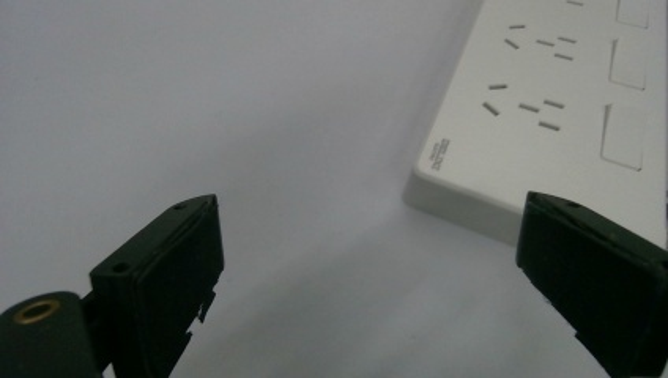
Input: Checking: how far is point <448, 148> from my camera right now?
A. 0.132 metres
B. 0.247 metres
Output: A. 0.132 metres
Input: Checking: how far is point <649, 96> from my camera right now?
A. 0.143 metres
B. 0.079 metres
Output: A. 0.143 metres
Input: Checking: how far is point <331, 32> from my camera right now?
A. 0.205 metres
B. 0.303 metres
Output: A. 0.205 metres
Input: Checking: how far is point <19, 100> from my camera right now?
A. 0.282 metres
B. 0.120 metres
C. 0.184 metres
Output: C. 0.184 metres
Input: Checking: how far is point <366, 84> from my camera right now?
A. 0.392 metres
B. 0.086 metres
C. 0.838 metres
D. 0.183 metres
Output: D. 0.183 metres
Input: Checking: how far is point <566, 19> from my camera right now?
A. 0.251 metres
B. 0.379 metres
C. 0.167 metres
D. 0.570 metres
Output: C. 0.167 metres
